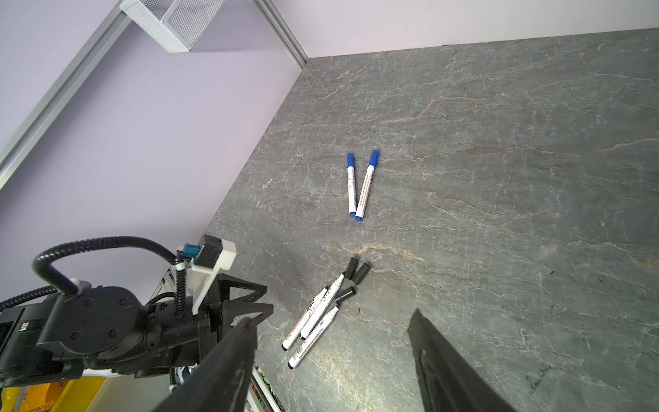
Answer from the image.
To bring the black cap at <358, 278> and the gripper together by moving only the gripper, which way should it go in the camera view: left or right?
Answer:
right
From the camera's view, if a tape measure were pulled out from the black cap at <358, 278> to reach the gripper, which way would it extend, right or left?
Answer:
left
